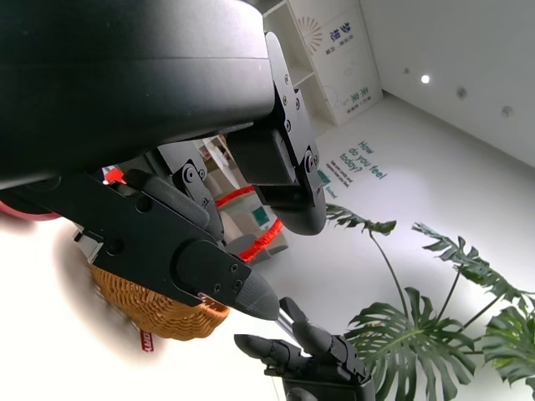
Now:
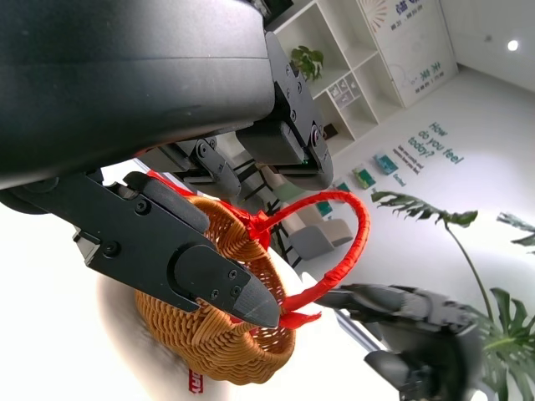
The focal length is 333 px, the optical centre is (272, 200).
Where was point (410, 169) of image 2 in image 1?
[340, 182]
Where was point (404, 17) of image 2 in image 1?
[337, 44]
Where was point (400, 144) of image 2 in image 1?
[333, 160]
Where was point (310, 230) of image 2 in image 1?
[247, 239]
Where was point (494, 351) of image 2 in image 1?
[406, 342]
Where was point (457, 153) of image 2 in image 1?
[382, 169]
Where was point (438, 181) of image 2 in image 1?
[365, 194]
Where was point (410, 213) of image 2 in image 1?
[340, 222]
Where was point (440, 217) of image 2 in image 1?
[366, 226]
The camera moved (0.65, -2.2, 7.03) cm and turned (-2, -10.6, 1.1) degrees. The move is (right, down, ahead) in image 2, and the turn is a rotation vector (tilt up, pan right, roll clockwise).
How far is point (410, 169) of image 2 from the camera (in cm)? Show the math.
Same point in image 1: (340, 182)
Lens distortion: small
Corrected for the turn = (340, 182) rotated by (2, 10.6, -1.1) degrees = (407, 167)
Parallax in x = 407 − 410 = -3 px, too small to triangulate
Estimated depth ≈ 332.7 cm
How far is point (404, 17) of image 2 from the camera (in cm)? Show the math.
Same point in image 1: (337, 44)
Lens distortion: small
Corrected for the turn = (337, 44) rotated by (2, 10.6, -1.1) degrees = (403, 18)
Parallax in x = 403 − 404 = -1 px, too small to triangulate
Estimated depth ≈ 329.4 cm
